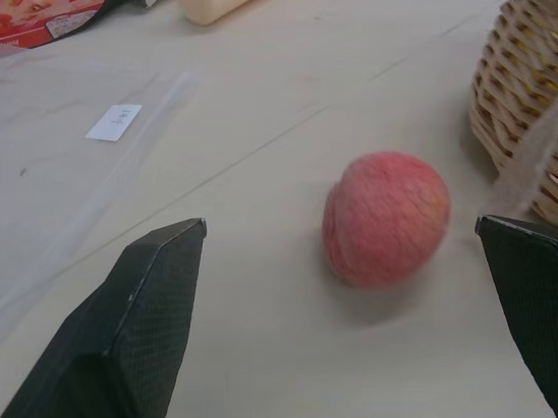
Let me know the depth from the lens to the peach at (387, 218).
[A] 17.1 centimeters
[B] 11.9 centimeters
[A] 17.1 centimeters
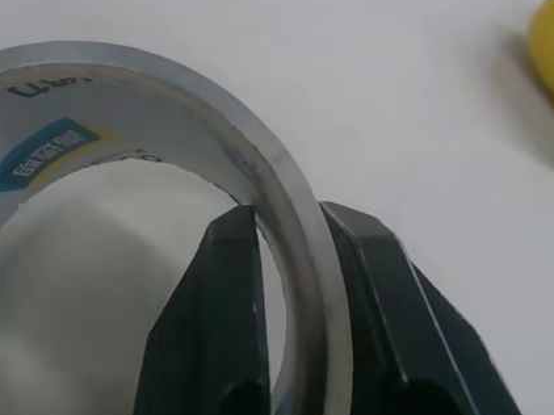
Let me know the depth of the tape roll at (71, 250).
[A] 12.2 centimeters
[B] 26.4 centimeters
[A] 12.2 centimeters
